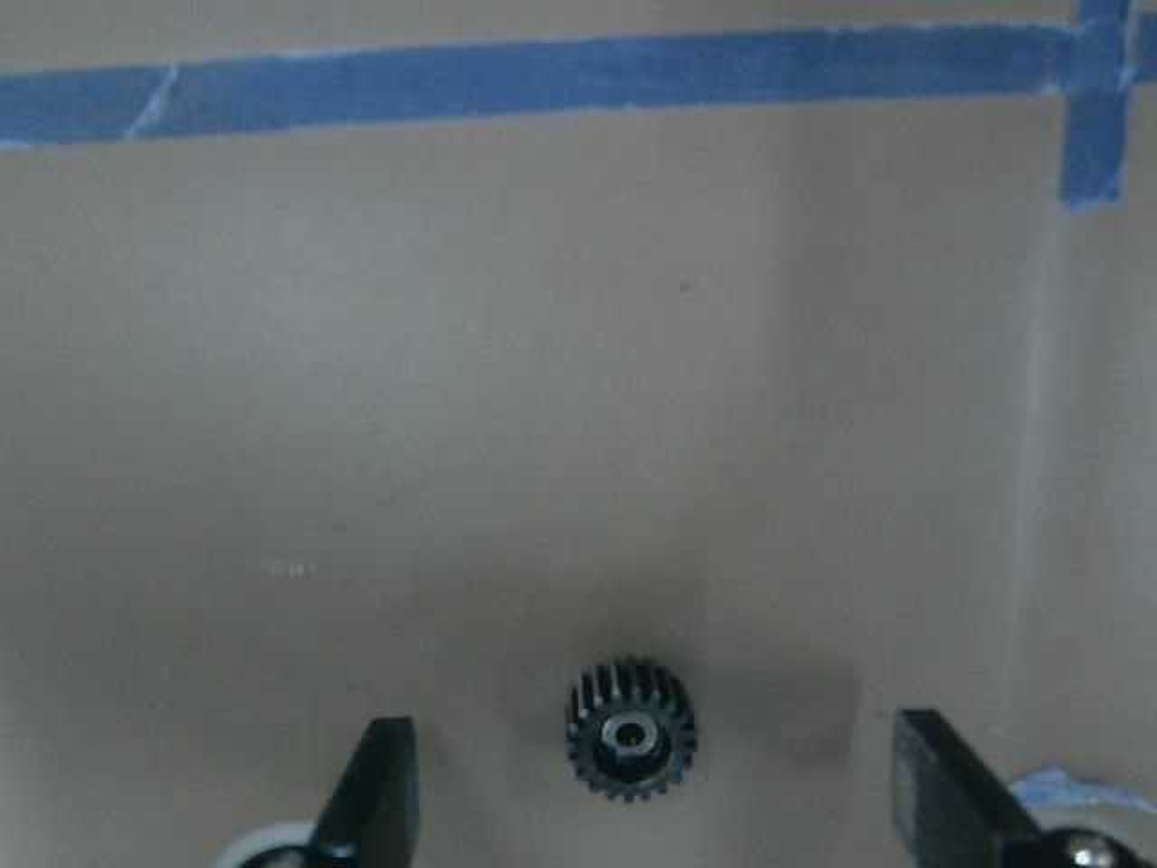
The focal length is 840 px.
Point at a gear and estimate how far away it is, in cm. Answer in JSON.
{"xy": [633, 742], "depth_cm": 14.5}
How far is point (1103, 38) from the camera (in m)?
0.124
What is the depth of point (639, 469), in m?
0.138
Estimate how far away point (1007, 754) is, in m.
0.154
